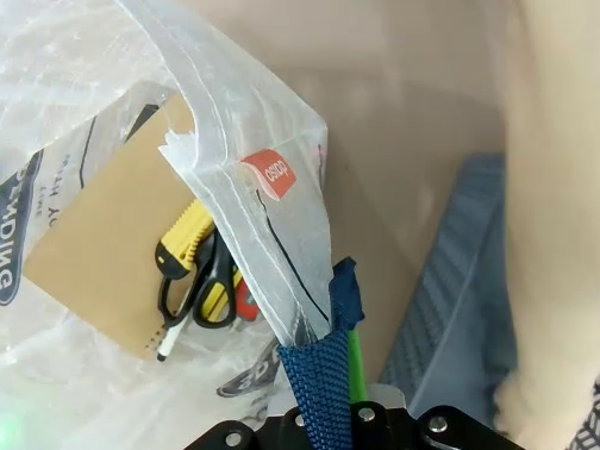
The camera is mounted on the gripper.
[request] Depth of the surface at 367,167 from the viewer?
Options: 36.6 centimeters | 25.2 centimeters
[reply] 36.6 centimeters
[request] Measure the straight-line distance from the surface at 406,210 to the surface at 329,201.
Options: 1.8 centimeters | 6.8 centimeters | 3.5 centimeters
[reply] 6.8 centimeters
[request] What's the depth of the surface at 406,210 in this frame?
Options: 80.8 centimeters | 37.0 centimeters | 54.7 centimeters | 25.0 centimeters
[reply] 37.0 centimeters
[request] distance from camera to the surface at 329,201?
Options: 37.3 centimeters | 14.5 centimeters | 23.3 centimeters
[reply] 37.3 centimeters
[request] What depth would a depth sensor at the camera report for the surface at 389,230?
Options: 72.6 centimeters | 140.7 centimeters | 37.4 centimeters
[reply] 37.4 centimeters
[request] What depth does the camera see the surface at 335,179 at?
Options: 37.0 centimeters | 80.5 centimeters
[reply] 37.0 centimeters
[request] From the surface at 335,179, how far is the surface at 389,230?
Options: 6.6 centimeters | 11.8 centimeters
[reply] 6.6 centimeters
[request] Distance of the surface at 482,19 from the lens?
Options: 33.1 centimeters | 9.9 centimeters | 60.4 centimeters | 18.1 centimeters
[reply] 33.1 centimeters
